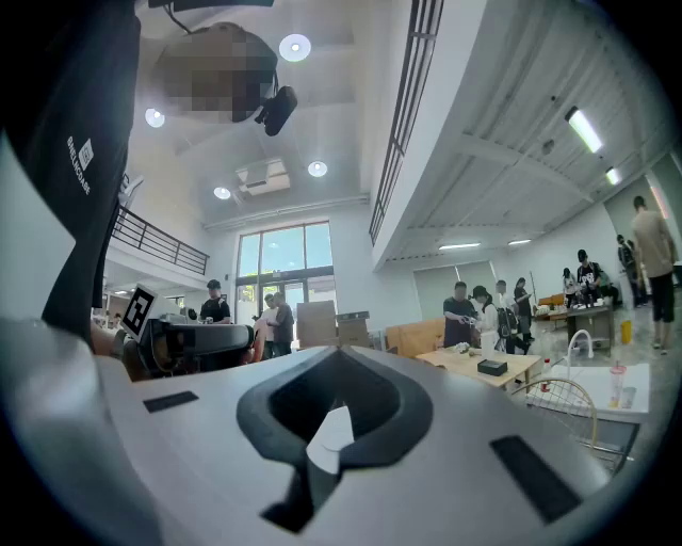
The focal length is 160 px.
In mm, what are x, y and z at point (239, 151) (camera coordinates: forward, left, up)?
(3352, 2812, 3180)

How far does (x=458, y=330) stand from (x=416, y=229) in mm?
1925

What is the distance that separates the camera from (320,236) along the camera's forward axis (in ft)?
17.41

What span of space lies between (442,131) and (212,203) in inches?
273.26

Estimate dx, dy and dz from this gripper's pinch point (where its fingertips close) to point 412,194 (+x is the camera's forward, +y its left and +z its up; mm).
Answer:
(1537, -804, 894)

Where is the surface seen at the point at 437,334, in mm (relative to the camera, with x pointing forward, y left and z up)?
(3862, -2605, -1804)

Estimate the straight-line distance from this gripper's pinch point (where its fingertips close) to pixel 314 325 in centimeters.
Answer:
315.8

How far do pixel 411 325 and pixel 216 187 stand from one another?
687.3 centimetres

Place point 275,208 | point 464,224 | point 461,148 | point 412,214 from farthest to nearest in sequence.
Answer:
point 275,208, point 464,224, point 412,214, point 461,148

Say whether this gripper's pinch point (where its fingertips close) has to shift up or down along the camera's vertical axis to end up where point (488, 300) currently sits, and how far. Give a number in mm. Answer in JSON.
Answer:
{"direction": "down", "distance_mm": 365}

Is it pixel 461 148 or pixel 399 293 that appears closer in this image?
pixel 461 148

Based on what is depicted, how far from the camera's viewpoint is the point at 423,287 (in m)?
4.44

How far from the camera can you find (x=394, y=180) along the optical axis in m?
2.48

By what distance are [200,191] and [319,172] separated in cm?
419.6

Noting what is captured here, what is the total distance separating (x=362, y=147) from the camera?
3.47 m

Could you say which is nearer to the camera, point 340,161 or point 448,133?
point 448,133

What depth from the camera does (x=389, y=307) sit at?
4330mm

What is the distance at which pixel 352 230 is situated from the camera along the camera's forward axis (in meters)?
5.05

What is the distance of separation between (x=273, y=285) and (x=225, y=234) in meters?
2.93

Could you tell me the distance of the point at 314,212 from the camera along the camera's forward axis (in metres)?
5.30

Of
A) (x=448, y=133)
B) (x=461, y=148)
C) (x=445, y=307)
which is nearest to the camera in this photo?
(x=448, y=133)

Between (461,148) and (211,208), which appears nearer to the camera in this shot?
(461,148)

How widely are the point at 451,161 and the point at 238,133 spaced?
465.8cm

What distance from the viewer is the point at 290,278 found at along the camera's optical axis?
4.97 meters

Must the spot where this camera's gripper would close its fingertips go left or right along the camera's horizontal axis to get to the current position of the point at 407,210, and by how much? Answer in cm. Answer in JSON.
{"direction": "right", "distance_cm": 85.5}

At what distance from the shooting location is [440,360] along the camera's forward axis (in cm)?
159.8

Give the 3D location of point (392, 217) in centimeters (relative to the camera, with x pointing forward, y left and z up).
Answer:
(240.4, -78.9, 81.5)
